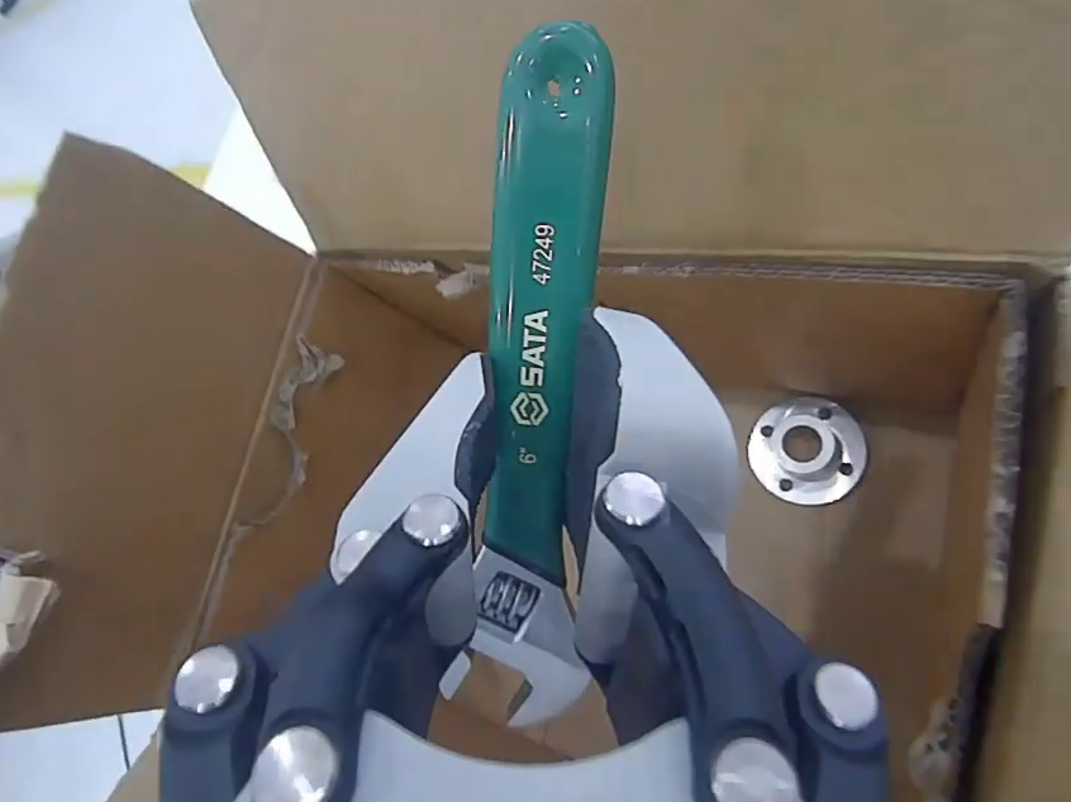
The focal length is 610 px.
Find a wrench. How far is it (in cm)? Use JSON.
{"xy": [552, 227], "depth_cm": 12.3}
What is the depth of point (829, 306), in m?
0.211
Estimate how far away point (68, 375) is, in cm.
22.8
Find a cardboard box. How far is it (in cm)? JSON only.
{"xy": [765, 37], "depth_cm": 15.9}
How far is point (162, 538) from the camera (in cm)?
26.0
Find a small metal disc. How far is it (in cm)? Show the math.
Location: (807, 452)
Edge pixels: (807, 397), (807, 506)
Apparent size = 506 - 397 = 109 px
Real size ≈ 5.6 cm
Distance from the camera = focal length × real size / apparent size = 610 × 5.6 / 109 = 31.3 cm
